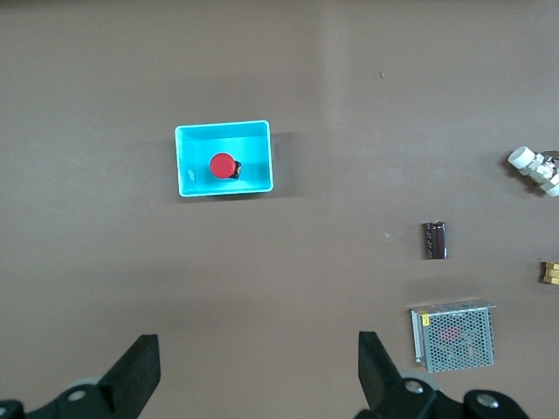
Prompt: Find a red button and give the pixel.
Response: (x=224, y=164)

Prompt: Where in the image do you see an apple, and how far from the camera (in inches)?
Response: Not visible.

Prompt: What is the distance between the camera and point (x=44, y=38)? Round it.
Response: Roughly 23in.

